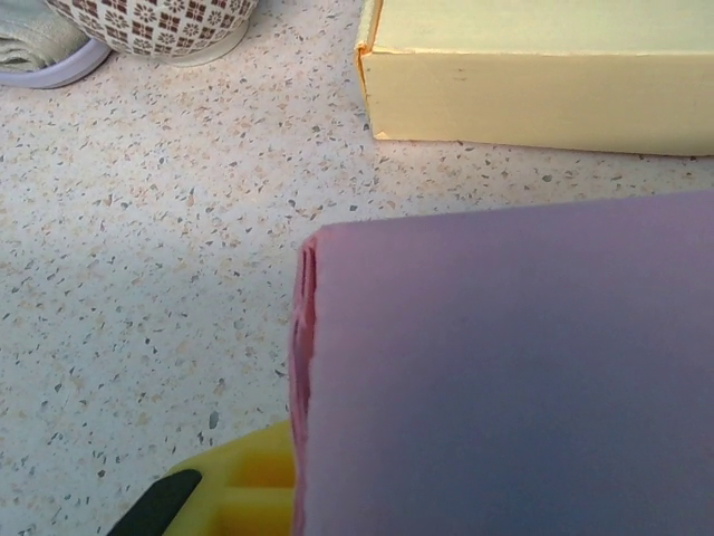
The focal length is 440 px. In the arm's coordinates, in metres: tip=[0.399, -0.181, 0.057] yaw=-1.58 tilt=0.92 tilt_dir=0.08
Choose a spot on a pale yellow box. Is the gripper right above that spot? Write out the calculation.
Pale yellow box: at (591, 75)
Going straight down, the gripper lands at: (362, 427)
Gap right in the image ~ 0.072 m
Gap up in the image ~ 0.105 m
Image right, in the arm's axes = (cos(yaw), sin(yaw)) = (cos(-1.58), sin(-1.58)) = (-0.009, -1.000)
Image up, in the arm's axes = (-sin(yaw), cos(yaw)) = (1.000, -0.009)
Move = gap right * image right + gap up * image up = 0.072 * (-0.009, -1.000) + 0.105 * (1.000, -0.009) = (0.104, -0.073) m
Target = tip + move = (0.399, -0.181) + (0.104, -0.073) = (0.503, -0.254) m
Length of the move = sqrt(0.104**2 + (-0.073)**2) = 0.127 m
Lined up (within 0.02 m)? 0.127 >= 0.02, so no
